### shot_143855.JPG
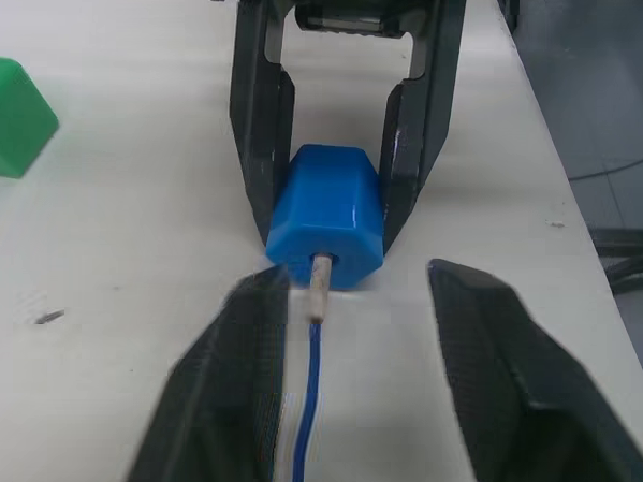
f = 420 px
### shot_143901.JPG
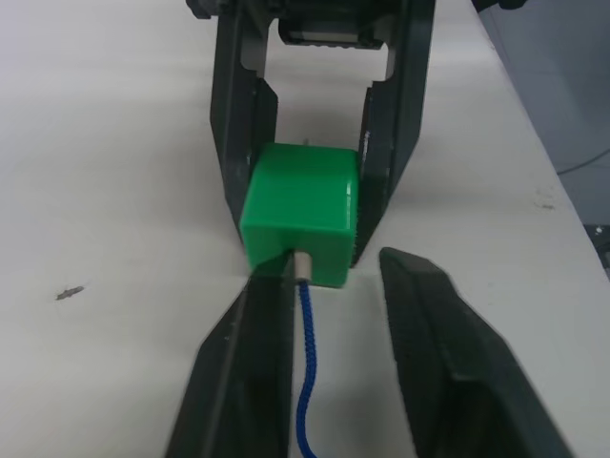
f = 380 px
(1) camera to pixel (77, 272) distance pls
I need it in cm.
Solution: approx. 11.9 cm
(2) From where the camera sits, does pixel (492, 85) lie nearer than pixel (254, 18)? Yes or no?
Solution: no
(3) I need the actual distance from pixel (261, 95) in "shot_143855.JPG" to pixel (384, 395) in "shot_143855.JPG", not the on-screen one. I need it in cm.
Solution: approx. 8.5 cm
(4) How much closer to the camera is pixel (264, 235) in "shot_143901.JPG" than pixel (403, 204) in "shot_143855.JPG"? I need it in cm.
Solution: 2.0 cm
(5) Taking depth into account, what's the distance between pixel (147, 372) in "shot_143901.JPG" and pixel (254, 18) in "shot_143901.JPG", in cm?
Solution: approx. 10.4 cm
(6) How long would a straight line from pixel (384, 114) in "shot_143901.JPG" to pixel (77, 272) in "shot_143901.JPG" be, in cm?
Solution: approx. 10.6 cm
